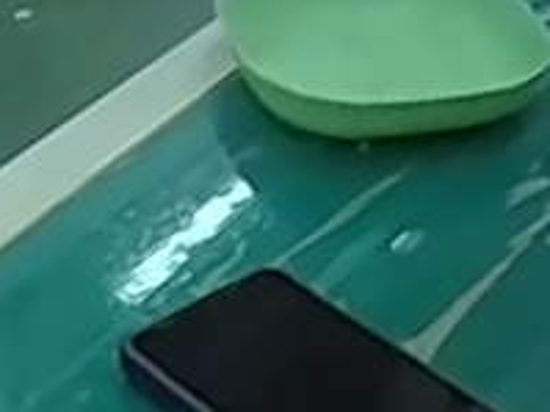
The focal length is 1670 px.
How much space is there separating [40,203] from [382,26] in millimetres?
204

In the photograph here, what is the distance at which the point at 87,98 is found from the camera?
78.7 centimetres

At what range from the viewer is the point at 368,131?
729 mm

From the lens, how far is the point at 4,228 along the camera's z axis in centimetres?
67.4

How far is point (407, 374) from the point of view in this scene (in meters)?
0.58

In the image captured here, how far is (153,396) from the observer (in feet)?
1.86

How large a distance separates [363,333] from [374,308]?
0.02 m

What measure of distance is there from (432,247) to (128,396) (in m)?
0.15

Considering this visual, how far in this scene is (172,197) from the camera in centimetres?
68.9

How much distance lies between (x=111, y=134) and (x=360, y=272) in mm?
154

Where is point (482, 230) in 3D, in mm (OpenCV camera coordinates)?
(84, 10, 674)

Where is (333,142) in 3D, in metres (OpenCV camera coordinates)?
(0.026, -0.028, 0.743)

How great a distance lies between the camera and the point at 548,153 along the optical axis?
73.5 centimetres

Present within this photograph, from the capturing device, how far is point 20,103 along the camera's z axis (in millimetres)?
795

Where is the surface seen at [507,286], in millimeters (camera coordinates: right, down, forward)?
(89, 31, 639)

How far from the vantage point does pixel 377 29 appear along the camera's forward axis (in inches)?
31.42
